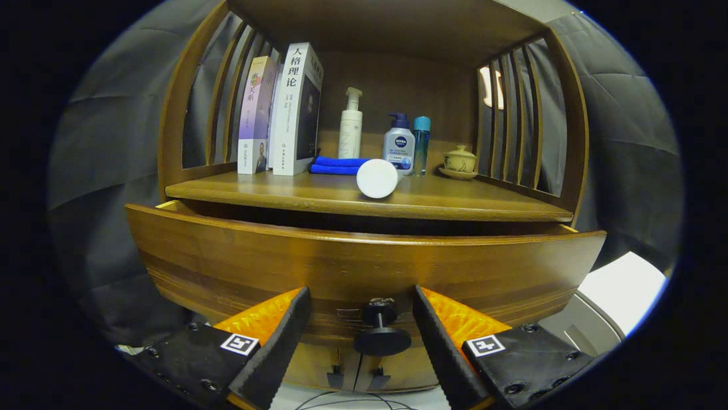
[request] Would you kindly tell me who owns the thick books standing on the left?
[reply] I'm sorry, but I can't tell who owns the books from the photo.
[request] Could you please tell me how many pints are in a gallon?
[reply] Eight pints.
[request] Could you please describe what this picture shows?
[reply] A gripper with two orange and black fingers faces the round knob of a slightly open wooden drawer, below a shelf holding books, bottles, a blue cloth and a small lidded cup.
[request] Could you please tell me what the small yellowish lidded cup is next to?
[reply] It is next to a slim teal bottle, on the right side of the shelf.
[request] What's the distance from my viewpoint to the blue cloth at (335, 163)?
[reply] 37 cm
